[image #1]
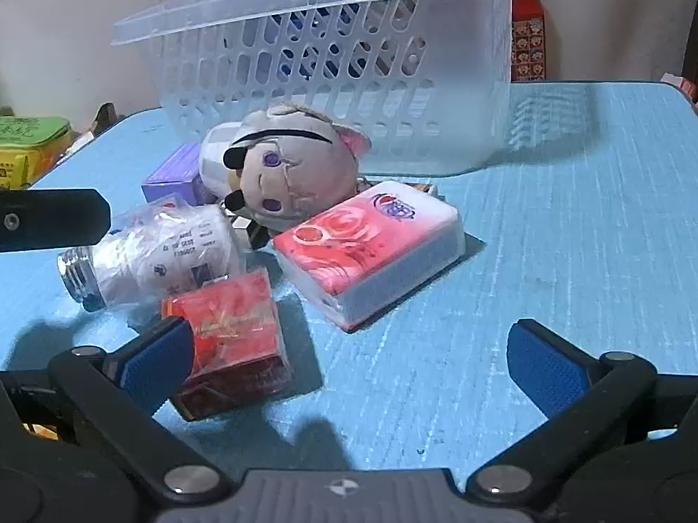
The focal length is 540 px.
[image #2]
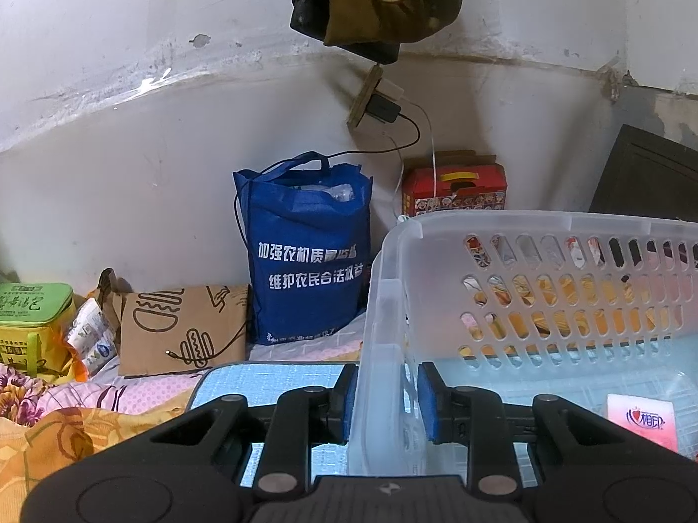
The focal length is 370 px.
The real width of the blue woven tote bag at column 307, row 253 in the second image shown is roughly 24.5 cm.
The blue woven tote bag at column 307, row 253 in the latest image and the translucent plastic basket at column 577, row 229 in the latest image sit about 54.9 cm from each other.
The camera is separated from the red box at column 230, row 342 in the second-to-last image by 19.4 cm.
